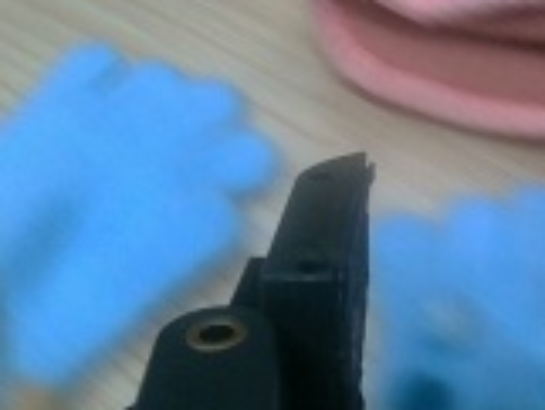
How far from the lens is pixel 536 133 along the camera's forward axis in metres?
0.197

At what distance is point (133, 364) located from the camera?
178mm

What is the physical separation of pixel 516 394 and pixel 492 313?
2.1cm

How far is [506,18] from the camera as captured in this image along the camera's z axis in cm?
18.3

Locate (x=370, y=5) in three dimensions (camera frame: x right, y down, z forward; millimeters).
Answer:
(28, -56, 202)

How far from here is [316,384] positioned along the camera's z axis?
0.074 m

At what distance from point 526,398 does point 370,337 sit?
0.123 feet

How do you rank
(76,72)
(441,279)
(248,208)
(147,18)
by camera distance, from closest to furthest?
(441,279) → (248,208) → (76,72) → (147,18)

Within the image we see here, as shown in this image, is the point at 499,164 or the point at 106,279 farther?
the point at 499,164

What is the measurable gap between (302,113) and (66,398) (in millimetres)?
100

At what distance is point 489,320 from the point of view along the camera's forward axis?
165 mm

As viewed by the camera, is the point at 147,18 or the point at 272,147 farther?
the point at 147,18

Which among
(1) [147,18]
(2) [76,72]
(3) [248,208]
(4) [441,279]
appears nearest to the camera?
(4) [441,279]

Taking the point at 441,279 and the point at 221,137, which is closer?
the point at 441,279

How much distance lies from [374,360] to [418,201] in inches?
2.04

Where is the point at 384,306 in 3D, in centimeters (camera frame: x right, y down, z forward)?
(2.7, 2.4, 17.3)

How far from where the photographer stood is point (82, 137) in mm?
204

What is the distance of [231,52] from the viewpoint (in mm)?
238

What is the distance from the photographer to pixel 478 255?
17.8cm

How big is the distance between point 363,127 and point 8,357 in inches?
4.32

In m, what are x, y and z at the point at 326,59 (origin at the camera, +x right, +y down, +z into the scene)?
(0.018, -0.046, 0.233)

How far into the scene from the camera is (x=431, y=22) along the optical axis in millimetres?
192
